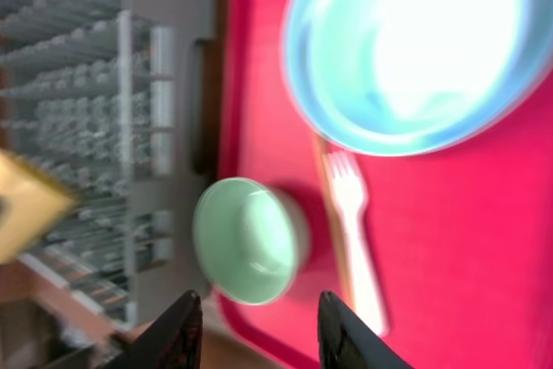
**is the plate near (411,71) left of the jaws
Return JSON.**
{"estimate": false}

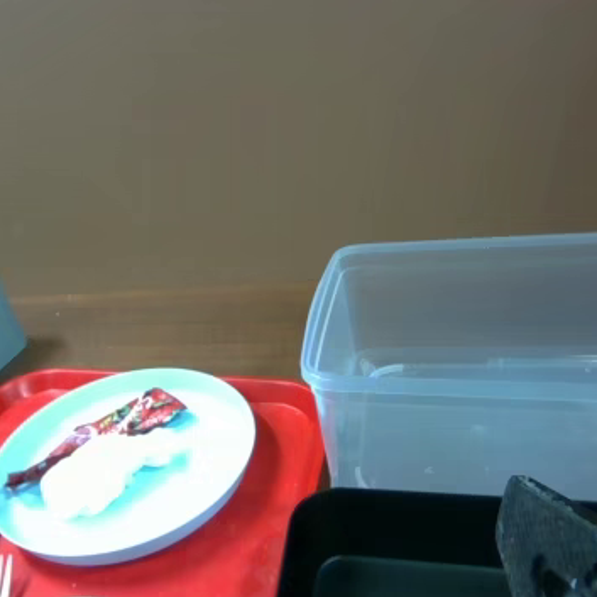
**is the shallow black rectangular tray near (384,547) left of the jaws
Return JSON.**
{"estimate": false}

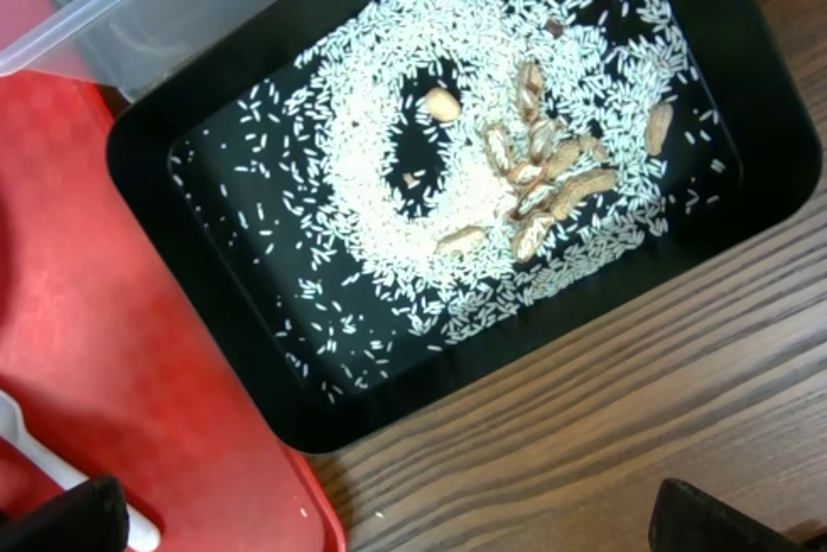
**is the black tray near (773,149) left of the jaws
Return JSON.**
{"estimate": false}

